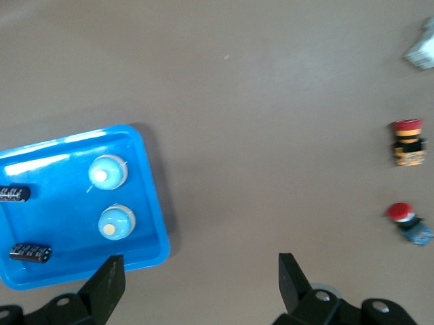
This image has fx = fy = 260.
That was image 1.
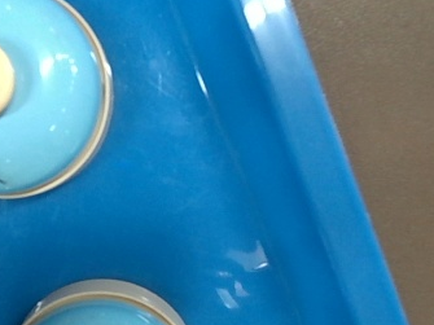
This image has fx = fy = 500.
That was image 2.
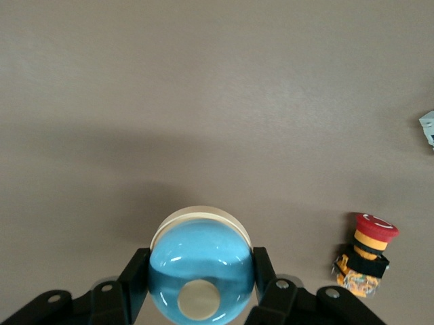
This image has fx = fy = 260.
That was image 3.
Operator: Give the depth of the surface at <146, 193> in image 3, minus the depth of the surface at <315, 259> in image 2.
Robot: 0.113 meters
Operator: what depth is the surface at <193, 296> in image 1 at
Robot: 0.524 meters
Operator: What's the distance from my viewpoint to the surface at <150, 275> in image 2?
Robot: 0.164 meters
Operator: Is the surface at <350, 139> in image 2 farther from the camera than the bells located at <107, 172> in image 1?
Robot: No
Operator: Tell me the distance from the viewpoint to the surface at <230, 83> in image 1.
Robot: 0.456 meters
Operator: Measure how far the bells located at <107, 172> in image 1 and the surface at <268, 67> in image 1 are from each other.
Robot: 0.330 meters
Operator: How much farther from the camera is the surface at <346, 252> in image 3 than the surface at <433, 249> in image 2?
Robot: 0.084 meters
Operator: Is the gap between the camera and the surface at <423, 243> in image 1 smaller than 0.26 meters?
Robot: No
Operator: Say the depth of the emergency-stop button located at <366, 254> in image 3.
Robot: 0.251 meters
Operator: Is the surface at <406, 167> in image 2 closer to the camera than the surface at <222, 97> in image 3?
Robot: Yes
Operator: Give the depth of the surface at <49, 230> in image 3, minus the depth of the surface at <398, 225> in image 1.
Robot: -0.215 meters
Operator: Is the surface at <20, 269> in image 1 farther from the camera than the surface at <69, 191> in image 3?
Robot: Yes
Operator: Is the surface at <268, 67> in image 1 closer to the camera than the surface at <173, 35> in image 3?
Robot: No
